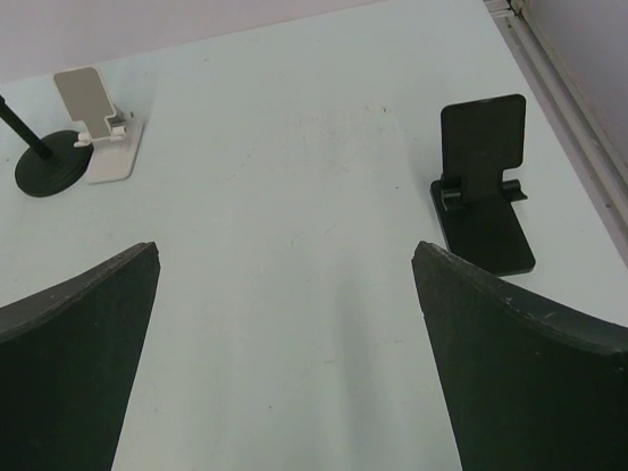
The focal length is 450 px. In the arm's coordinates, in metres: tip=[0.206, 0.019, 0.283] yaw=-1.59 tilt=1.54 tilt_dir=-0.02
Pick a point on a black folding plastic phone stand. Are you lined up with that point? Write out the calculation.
Black folding plastic phone stand: pixel (483, 131)
Where the gripper would land if lowered straight down: (362, 420)
Gap right in the image ≈ 0.131 m
Gap up in the image ≈ 0.194 m
Image right, in the arm's axes = (cos(yaw), sin(yaw)) = (cos(-1.59), sin(-1.59)) = (-0.019, -1.000)
Image up, in the arm's axes = (-sin(yaw), cos(yaw)) = (1.000, -0.019)
Move = gap right × image right + gap up × image up = 0.131 × (-0.019, -1.000) + 0.194 × (1.000, -0.019) = (0.192, -0.135) m
Goal = tip + move = (0.206, 0.019) + (0.192, -0.135) = (0.398, -0.116) m
Length of the move = √(0.192² + (-0.135)²) = 0.235 m
Lined up (within 0.02 m)? 0.235 ≥ 0.02, so no
